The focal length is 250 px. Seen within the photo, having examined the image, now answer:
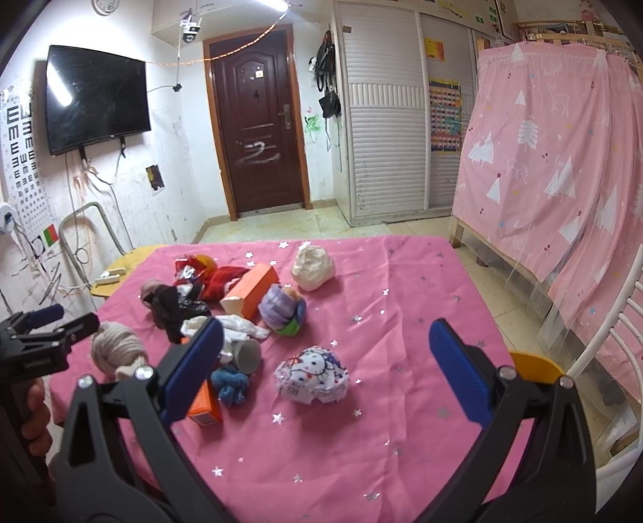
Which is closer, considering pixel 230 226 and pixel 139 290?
pixel 139 290

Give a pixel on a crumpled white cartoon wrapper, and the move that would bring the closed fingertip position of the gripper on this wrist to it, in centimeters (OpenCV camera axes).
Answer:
(311, 378), offset (-1.2, 5.5, 3.6)

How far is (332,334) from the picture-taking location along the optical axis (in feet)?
0.807

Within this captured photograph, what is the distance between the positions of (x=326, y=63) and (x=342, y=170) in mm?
938

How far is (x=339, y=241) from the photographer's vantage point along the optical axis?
0.410 meters

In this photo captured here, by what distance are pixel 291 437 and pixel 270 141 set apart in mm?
2549

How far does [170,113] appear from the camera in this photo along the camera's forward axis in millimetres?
1616

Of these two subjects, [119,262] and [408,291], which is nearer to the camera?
[408,291]

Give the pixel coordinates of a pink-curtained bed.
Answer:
[562, 160]

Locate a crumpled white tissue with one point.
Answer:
[241,328]

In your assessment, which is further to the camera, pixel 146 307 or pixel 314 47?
pixel 314 47

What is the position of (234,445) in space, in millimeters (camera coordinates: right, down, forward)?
(-72, 151, 141)

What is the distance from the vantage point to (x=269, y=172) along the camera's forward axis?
244.4 centimetres

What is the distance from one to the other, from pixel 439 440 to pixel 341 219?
2.290m

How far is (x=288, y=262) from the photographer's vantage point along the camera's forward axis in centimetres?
36.9

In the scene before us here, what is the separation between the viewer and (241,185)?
2456 mm

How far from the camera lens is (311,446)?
0.471ft

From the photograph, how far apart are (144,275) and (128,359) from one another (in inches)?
9.56

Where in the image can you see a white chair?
(600, 340)

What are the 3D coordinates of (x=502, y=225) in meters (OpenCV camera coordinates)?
(1.028, -0.167, 1.172)

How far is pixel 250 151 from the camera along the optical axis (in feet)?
7.551

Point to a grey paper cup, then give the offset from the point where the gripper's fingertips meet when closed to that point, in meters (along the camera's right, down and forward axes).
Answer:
(249, 353), offset (-0.071, 0.055, 0.077)

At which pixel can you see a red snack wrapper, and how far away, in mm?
(191, 267), 323 mm
